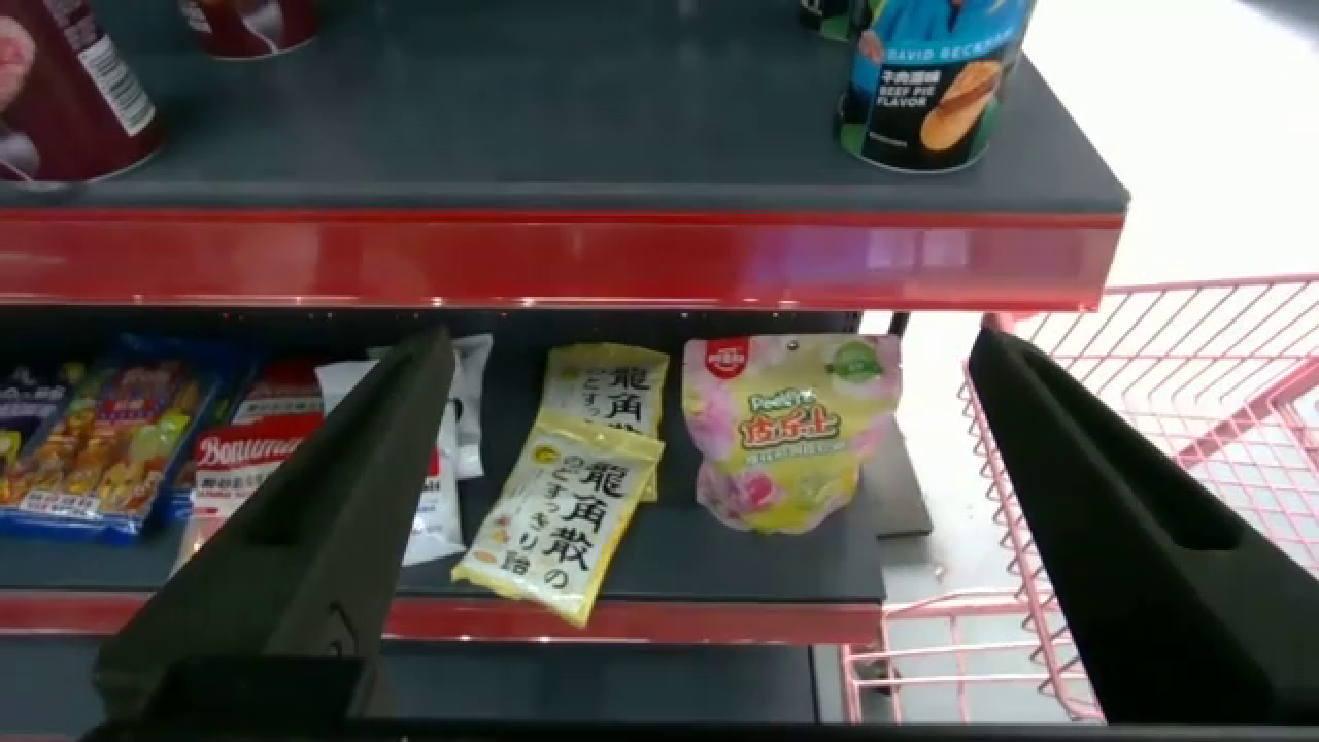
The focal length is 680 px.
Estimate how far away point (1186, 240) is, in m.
1.604
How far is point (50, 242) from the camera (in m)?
0.274
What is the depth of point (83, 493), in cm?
64.1
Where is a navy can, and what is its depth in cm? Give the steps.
Position in the image: (936, 54)
Edge pixels: (854, 65), (1002, 91)
Size in the image = √((1002 − 854)² + (91 − 65)²) = 150 px
True size ≈ 5.8 cm
Distance from the camera = focal length × true size / size in the image = 680 × 5.8 / 150 = 26.3 cm
